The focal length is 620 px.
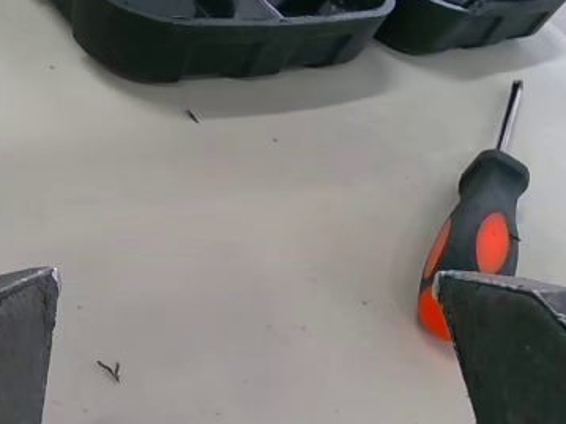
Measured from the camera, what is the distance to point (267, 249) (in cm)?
19.0

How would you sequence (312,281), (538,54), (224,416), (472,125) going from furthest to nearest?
1. (538,54)
2. (472,125)
3. (312,281)
4. (224,416)

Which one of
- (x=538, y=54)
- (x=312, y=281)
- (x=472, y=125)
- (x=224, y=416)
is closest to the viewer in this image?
(x=224, y=416)

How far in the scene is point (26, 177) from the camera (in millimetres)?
174

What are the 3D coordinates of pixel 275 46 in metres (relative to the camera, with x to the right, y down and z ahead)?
(-0.004, -0.060, 0.234)

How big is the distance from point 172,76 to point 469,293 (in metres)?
0.151

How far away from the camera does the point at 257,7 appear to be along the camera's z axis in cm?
23.7

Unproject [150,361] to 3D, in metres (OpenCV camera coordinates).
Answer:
(-0.033, 0.037, 0.151)

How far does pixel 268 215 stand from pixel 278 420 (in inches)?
2.73

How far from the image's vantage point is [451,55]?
0.325 meters

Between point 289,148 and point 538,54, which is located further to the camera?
point 538,54

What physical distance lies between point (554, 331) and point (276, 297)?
111mm

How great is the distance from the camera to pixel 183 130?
213 mm

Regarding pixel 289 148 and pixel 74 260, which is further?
pixel 289 148

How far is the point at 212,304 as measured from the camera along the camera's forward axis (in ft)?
0.556

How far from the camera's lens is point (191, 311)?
16.6cm

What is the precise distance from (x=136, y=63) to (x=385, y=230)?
3.97 inches

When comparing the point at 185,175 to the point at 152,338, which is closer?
the point at 152,338

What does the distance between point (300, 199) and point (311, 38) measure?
0.233 ft

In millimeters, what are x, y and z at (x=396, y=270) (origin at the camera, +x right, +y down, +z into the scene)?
(36, 19, 206)

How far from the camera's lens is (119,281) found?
0.163 m

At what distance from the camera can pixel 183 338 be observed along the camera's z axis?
15.9 centimetres
